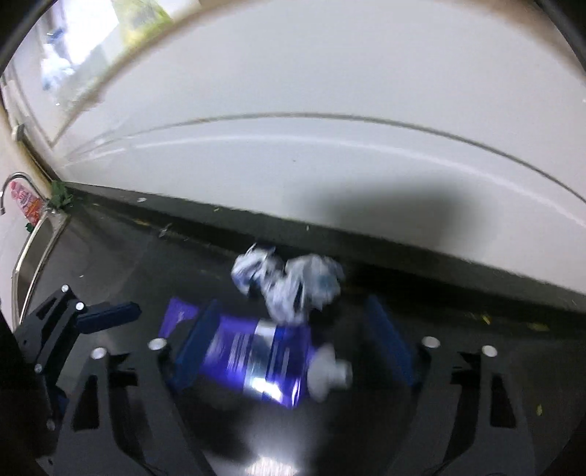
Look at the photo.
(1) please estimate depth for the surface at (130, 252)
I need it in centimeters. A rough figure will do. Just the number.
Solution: 21
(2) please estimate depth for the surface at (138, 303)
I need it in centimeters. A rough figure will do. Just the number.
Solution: 17
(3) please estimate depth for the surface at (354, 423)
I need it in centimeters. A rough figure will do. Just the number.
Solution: 10
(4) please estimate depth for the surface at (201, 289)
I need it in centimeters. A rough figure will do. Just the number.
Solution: 17
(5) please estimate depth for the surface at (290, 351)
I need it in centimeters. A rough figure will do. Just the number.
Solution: 13
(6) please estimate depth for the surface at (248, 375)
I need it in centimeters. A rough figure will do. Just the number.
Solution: 12
